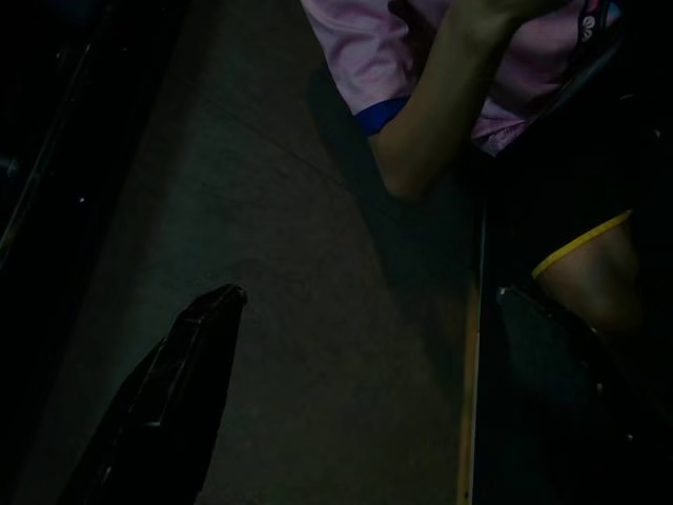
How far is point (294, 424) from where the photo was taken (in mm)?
522

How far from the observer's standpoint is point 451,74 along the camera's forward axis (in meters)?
0.340

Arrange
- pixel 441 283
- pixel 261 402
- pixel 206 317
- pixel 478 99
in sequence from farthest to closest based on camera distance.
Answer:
pixel 441 283, pixel 261 402, pixel 478 99, pixel 206 317

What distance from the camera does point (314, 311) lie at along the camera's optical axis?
577 millimetres

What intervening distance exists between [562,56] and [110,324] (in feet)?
1.808

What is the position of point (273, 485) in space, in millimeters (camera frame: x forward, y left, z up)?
(484, 75, -270)

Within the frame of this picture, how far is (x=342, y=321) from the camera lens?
613 mm

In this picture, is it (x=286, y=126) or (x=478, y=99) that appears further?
(x=286, y=126)

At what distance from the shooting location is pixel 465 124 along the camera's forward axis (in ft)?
1.238

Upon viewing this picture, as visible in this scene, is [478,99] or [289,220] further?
[289,220]

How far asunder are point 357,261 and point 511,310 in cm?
55.9

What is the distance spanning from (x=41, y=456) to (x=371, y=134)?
0.416m

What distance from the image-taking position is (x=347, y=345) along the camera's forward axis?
612 mm

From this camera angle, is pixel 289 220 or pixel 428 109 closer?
pixel 428 109

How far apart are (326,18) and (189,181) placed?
22.6cm

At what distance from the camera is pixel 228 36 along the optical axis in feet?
1.814

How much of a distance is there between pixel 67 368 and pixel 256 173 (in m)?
0.299

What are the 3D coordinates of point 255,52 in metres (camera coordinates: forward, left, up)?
(0.580, 0.115, 0.269)

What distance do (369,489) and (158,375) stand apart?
617 millimetres

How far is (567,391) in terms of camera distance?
79 mm

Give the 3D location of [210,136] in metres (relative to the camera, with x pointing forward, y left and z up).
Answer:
(0.508, 0.153, 0.135)

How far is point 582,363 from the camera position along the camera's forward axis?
0.079 meters

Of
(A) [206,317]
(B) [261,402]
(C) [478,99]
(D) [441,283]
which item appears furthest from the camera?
(D) [441,283]
